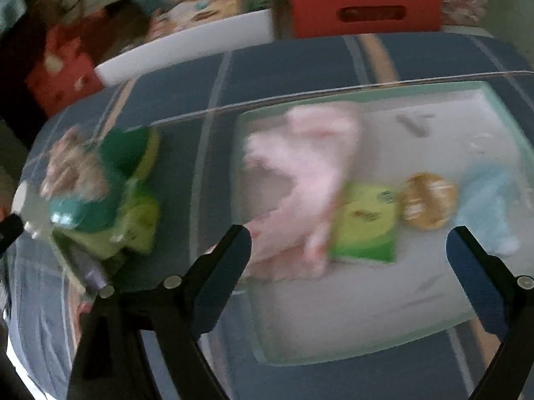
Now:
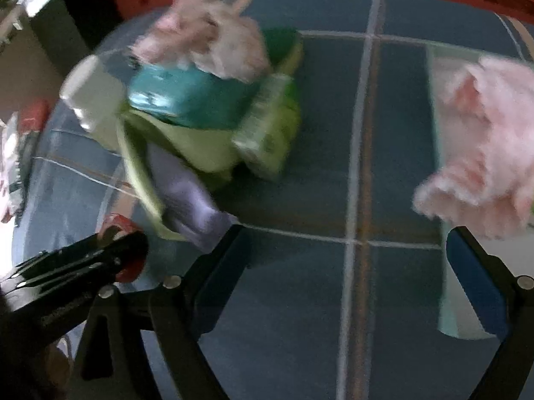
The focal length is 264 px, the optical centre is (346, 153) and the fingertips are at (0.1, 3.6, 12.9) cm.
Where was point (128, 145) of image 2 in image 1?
[58, 249]
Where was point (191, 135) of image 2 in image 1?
[89, 237]
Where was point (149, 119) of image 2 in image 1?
[63, 232]
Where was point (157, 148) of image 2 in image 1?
[75, 248]
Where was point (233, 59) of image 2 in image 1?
[86, 191]
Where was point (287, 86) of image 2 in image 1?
[135, 188]
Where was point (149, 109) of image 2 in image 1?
[60, 225]
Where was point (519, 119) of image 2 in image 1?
[300, 173]
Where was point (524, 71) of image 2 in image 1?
[329, 111]
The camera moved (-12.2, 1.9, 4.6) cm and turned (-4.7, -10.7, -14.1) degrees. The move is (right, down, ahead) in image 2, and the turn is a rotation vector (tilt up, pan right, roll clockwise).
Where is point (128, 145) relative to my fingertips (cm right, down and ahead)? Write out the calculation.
Match in image 1: (58, 249)
Lens distortion: too large to triangulate
Depth by eye ≈ 12.7 cm
Right of the camera ≈ -14.1 cm
Down from the camera ≈ -0.5 cm
Offset = (right, down, depth) - fingertips = (-14.1, -0.5, 12.7) - (0.1, 3.6, 12.9) = (-14.2, -4.1, -0.2) cm
Would closing now pinch that exact spot? no
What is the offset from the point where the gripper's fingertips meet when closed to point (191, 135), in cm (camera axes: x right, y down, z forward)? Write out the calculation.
Match in image 1: (89, 237)
Lens distortion: too large to triangulate
Depth by eye ≈ 14.6 cm
Right of the camera ≈ -9.8 cm
Down from the camera ≈ -1.1 cm
Offset = (right, down, depth) - fingertips = (-9.8, -1.1, 14.6) - (0.1, 3.6, 12.9) = (-9.9, -4.7, 1.7) cm
Would closing now pinch that exact spot? no
